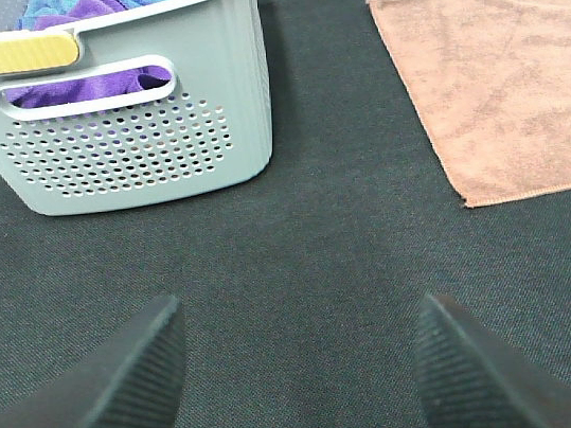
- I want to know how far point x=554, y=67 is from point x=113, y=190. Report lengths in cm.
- approximately 45.1cm
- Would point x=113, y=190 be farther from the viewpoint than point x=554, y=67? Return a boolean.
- false
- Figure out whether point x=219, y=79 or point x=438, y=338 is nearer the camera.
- point x=438, y=338
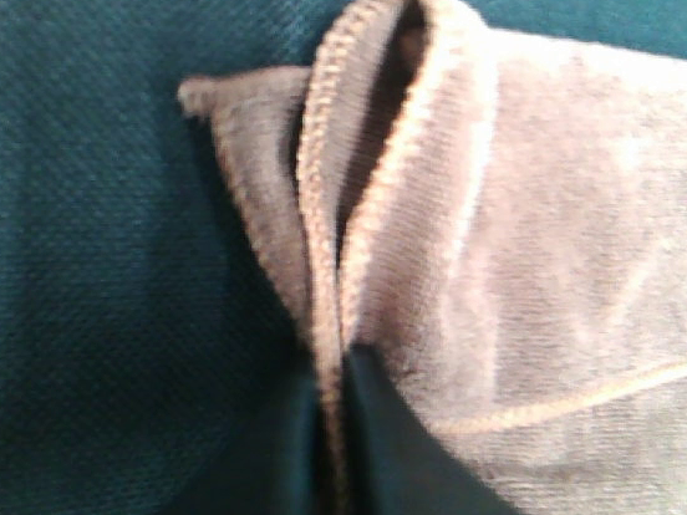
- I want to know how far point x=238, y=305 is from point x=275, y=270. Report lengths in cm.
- approximately 1.0cm
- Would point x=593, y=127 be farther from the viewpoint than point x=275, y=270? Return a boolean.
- true
